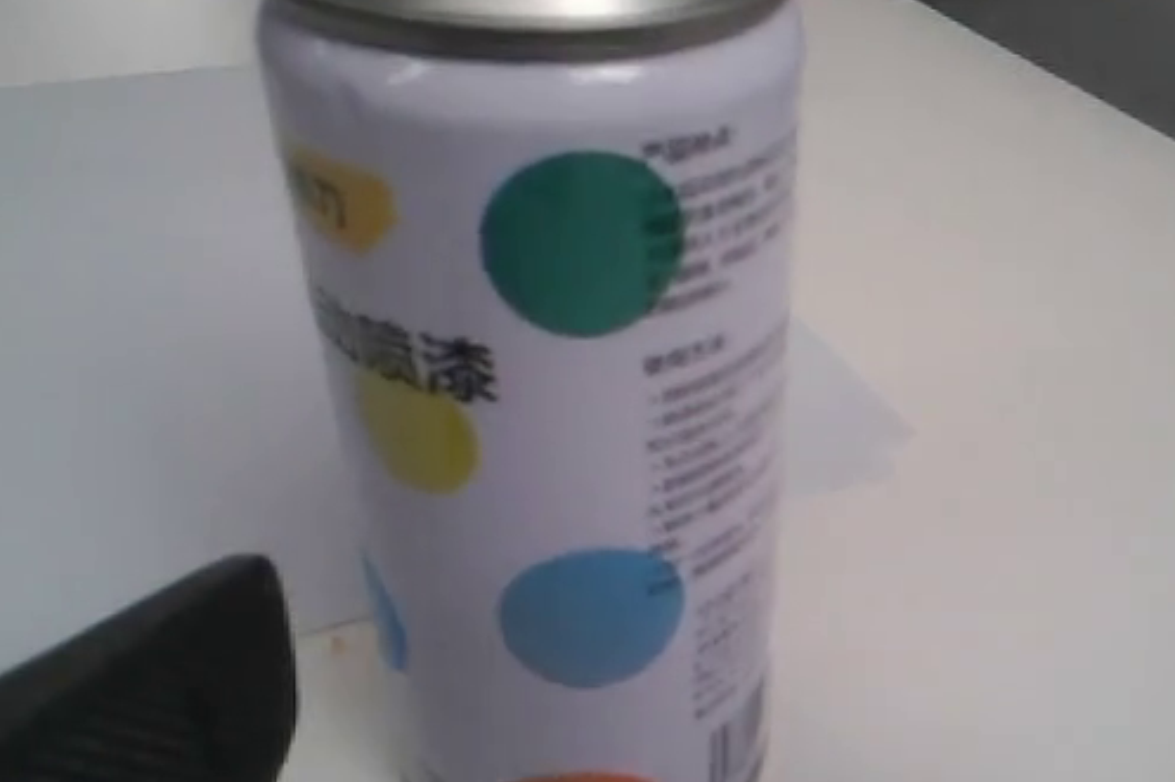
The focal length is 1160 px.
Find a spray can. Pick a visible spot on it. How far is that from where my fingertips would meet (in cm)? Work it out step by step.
Where the fingertips would meet: at (765, 701), depth ~ 12.0 cm
Spray can: at (533, 57), depth ~ 10.8 cm
Forward = object depth - fingertip depth = 10.8 - 12.0 = -1.2 cm
Right of the fingertips ~ -2.2 cm
Down from the fingertips ~ -6.3 cm
Straight-line distance = sqrt(forward**2 + right**2 + down**2) = sqrt((-1.2)**2 + (-2.2)**2 + (-6.3)**2) = 6.8 cm
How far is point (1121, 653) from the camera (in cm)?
22.3
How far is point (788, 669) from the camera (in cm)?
21.5
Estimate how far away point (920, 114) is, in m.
0.451
